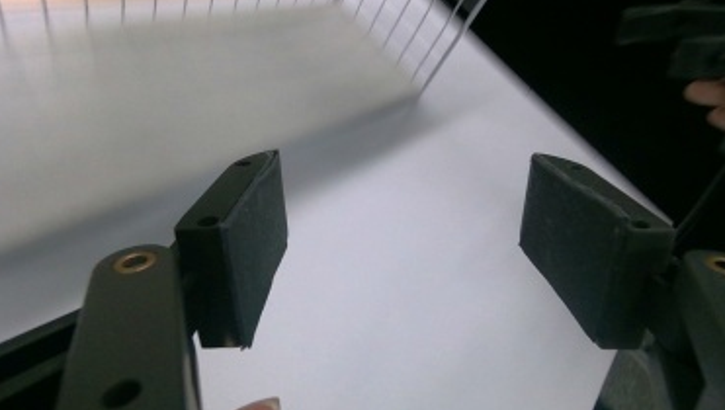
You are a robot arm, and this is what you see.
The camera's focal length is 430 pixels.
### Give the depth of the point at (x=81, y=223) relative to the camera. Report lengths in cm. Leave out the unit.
24.8

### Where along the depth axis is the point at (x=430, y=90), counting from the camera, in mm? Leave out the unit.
496

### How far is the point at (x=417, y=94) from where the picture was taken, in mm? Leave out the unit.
474

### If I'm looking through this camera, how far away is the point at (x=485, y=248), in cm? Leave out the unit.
38.4

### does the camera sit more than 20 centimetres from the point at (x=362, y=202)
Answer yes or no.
yes

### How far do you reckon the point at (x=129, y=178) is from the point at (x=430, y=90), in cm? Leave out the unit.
34.2

